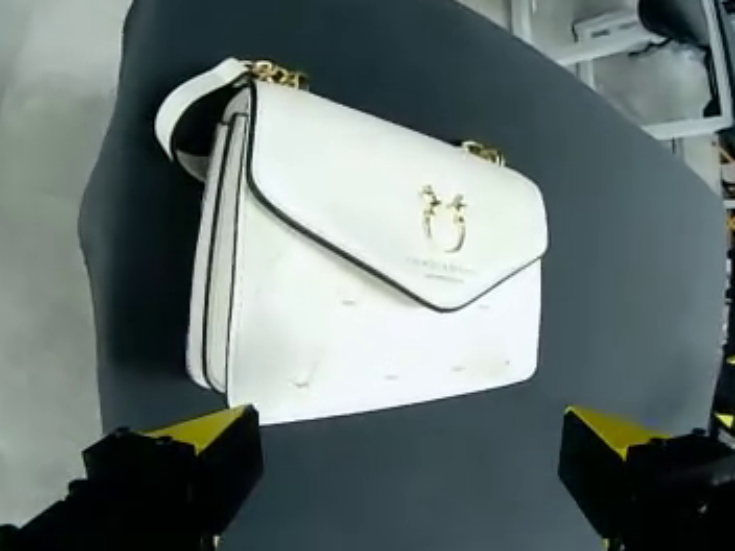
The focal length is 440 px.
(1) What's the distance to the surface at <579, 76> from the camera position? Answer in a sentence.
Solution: The surface at <579, 76> is at a depth of 175.3 cm.
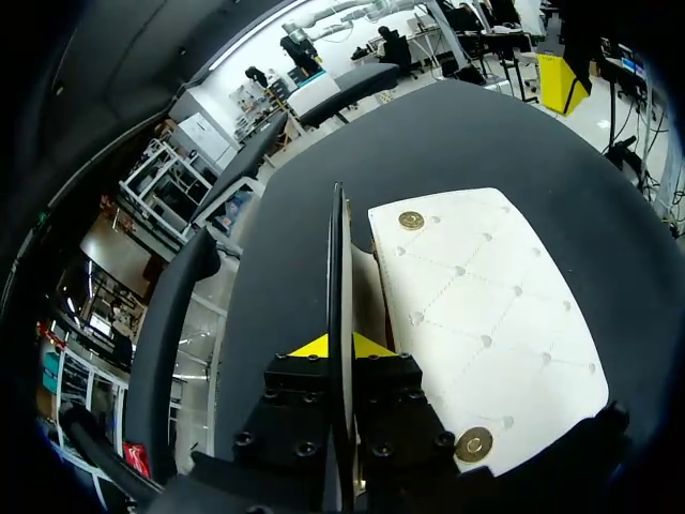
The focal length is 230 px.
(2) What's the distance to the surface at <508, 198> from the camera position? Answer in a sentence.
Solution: The surface at <508, 198> is at a depth of 20.5 cm.
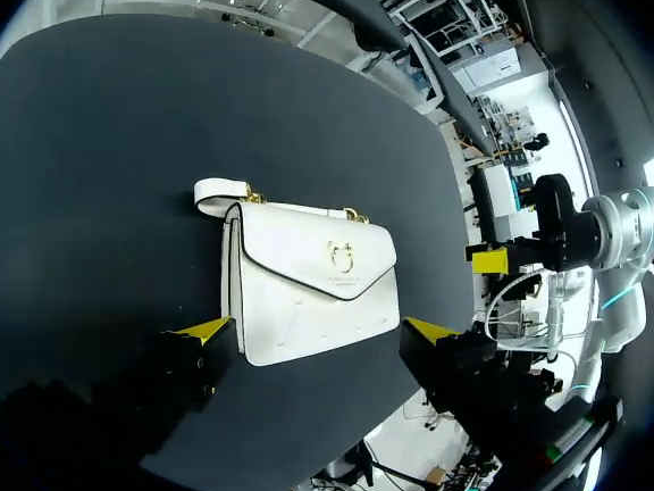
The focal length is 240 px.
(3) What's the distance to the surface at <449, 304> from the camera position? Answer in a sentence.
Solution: The surface at <449, 304> is at a depth of 54.7 cm.
